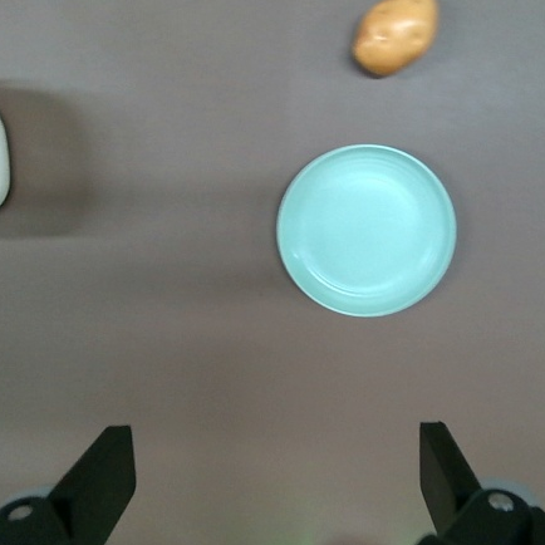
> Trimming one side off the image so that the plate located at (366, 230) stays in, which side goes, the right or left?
left
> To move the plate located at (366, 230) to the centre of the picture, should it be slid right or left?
left
